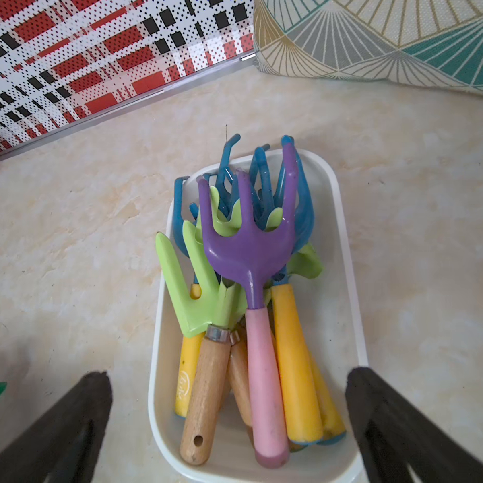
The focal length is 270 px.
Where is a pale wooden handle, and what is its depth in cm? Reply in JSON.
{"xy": [213, 354], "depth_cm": 20.3}
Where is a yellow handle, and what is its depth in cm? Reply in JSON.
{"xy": [294, 358], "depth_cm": 19.9}
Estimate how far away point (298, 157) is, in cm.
23.9
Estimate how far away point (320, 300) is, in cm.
25.7
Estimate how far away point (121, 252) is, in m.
0.372
